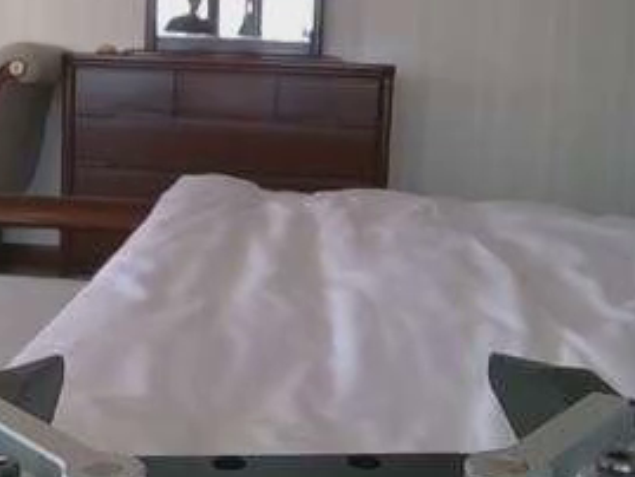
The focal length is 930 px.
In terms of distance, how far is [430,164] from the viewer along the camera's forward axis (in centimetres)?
377.0

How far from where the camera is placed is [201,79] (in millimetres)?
3184

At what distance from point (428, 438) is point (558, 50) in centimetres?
327.7

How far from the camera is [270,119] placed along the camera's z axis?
3.217 meters

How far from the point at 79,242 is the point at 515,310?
256.9 cm

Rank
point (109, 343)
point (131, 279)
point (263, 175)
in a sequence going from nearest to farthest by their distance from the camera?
point (109, 343) → point (131, 279) → point (263, 175)

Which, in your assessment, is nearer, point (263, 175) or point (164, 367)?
point (164, 367)

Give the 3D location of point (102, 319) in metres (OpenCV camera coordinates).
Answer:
(-0.181, 0.068, 0.779)

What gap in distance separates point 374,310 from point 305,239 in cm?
38.1

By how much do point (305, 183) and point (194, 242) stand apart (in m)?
2.113

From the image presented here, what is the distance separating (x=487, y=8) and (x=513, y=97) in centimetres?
36.7

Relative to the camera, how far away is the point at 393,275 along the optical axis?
41.83 inches

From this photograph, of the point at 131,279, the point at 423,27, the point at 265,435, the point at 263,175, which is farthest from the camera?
the point at 423,27

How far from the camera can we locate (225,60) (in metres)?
3.169

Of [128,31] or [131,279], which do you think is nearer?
[131,279]

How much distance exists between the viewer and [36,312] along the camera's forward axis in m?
1.497

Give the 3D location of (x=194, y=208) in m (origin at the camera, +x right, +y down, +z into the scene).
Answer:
(-0.190, -0.046, 1.429)

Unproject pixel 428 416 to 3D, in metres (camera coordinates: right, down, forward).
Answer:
(0.079, 0.129, 0.705)

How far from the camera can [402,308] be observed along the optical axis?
93.8cm

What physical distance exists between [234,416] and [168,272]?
36.8cm

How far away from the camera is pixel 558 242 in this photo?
4.581 feet

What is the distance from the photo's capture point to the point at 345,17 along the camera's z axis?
3.646 m

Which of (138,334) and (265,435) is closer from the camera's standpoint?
(265,435)
